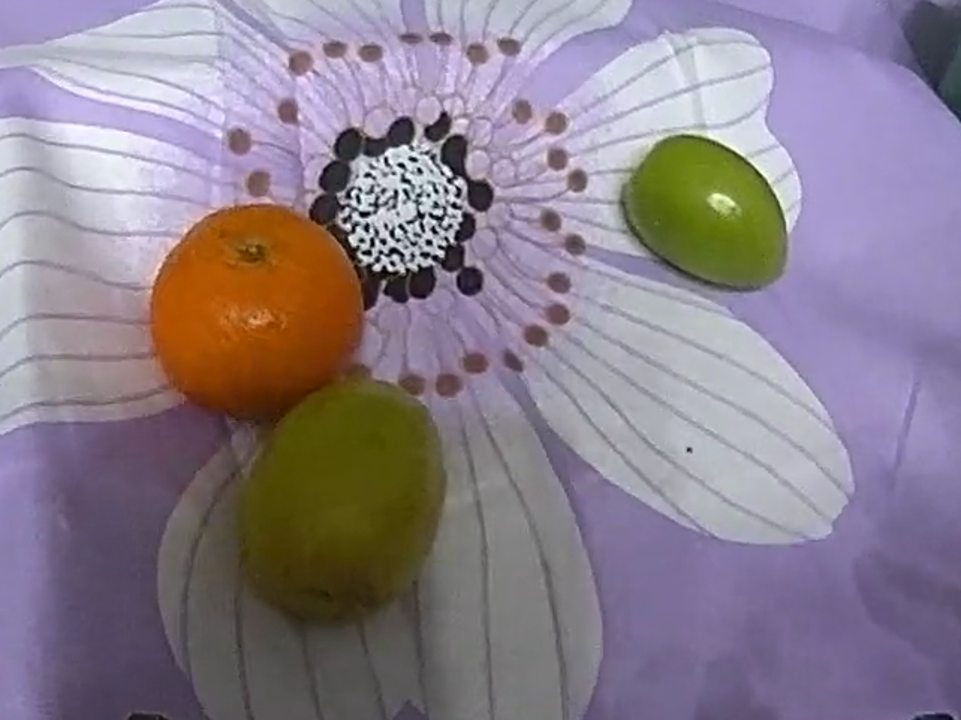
Query: Does the dull green fruit seen at column 342, row 496 fail to be nearer the lens than the brighter green fruit seen at column 705, row 211?
Result: no
Query: When the dull green fruit seen at column 342, row 496 is spotted before the brighter green fruit seen at column 705, row 211 during a straight side-to-side glance across the photo, toward which side, right or left, is the glance moving?
Result: right
Query: Suppose the lens is sharp at the distance of the brighter green fruit seen at column 705, row 211. Is the dull green fruit seen at column 342, row 496 blurry from being behind the focus or in front of the focus?
Result: in front of the focus
Query: Counting sideways only, which of the brighter green fruit seen at column 705, row 211 or the orange tangerine seen at column 256, row 309 sits farther from the left side of the frame?
Result: the brighter green fruit
